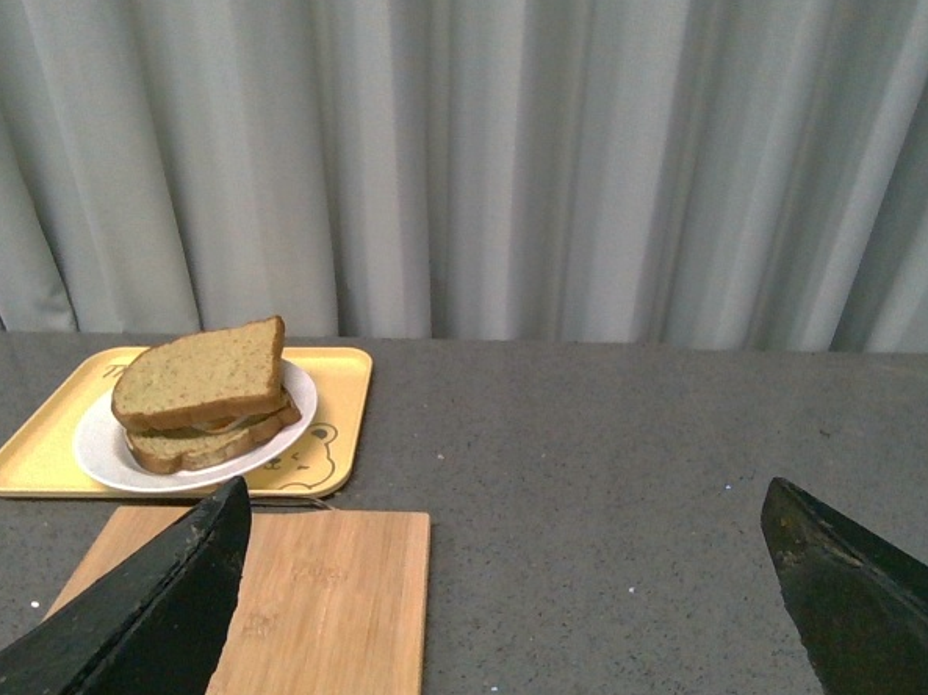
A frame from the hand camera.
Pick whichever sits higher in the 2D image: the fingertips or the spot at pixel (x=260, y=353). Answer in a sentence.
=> In the 2D image, the spot at pixel (x=260, y=353) appears higher than the fingertips.
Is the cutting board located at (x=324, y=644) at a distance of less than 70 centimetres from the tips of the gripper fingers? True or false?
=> true
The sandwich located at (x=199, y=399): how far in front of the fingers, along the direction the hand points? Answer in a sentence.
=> The forward distance from the fingertips along the approach axis to the sandwich located at (x=199, y=399) is 32.8 centimetres.
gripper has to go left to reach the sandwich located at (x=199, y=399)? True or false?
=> true
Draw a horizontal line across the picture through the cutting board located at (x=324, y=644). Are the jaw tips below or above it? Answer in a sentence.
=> The jaw tips appear above the cutting board located at (x=324, y=644) in the picture.
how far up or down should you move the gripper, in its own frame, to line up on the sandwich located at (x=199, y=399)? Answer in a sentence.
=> The gripper's vertical error to the sandwich located at (x=199, y=399), expressed in its own frame, is 20.7 centimetres down.
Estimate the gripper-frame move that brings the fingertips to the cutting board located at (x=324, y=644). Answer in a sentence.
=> Measured from the fingertips in the gripper frame, the cutting board located at (x=324, y=644) lies 7.8 centimetres left, 26.6 centimetres down and 15.7 centimetres forward.
